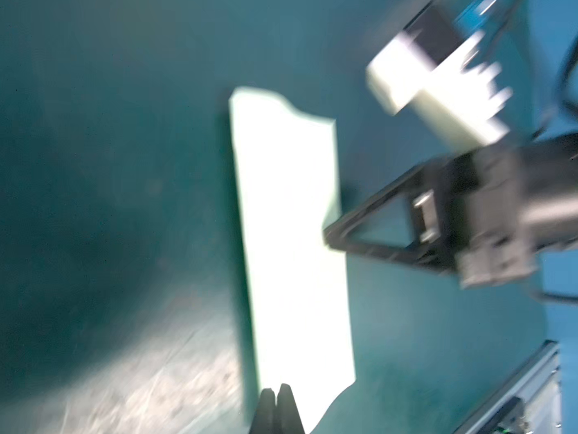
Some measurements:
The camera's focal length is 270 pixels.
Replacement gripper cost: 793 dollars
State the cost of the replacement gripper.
793 dollars
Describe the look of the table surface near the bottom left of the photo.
It has a pale, speckled patch of glare on an otherwise dark green surface.
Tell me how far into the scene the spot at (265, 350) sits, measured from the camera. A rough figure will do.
176 mm.
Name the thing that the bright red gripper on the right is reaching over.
The gripper on the right is black, not red, and it is reaching over a pale, elongated sheet-like item.
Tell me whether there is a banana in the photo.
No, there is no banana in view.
